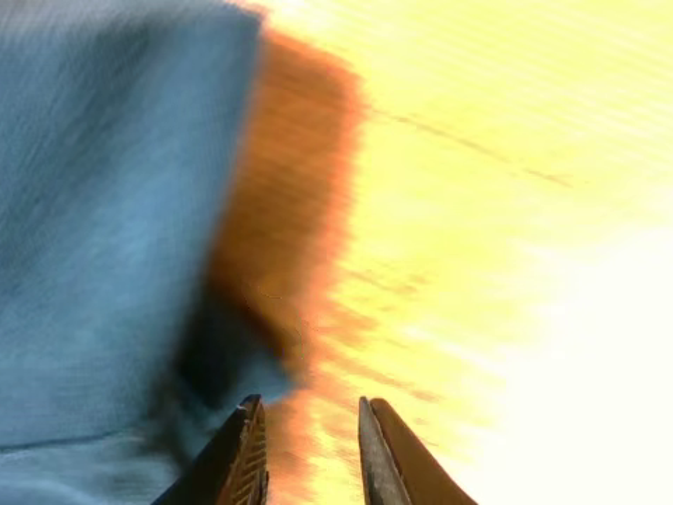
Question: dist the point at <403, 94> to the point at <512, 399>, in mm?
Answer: Roughly 76 millimeters

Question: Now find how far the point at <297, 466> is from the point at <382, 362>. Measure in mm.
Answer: Roughly 38 millimeters

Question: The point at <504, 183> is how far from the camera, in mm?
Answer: Roughly 102 millimeters

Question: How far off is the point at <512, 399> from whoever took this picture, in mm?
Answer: Roughly 111 millimeters

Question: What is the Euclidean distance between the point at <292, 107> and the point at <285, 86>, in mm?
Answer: Roughly 5 millimeters

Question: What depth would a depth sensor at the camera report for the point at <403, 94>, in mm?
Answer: Roughly 102 millimeters

